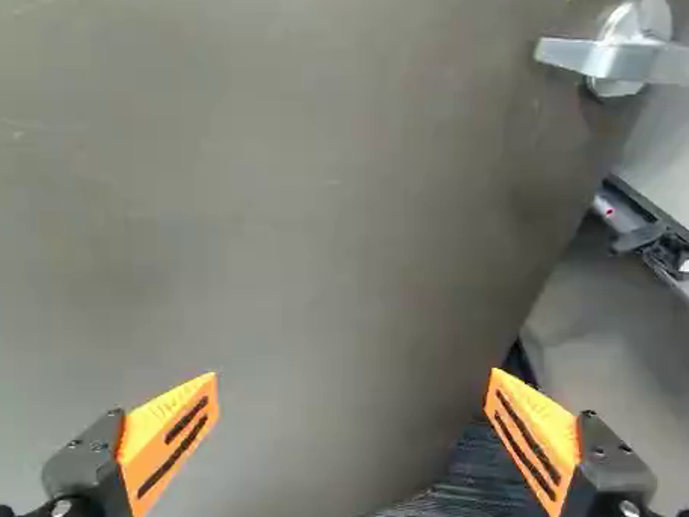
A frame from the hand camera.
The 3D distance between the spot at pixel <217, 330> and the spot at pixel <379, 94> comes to 277 millimeters.
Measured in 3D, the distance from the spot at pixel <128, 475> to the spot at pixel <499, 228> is 427 millimeters.
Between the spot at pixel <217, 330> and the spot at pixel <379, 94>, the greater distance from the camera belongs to the spot at pixel <217, 330>.
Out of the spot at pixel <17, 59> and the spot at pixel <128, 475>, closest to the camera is the spot at pixel <128, 475>.
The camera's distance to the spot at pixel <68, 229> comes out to 287 millimeters.
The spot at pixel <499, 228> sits 435 millimeters from the camera.
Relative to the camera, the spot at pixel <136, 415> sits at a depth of 134 millimeters.
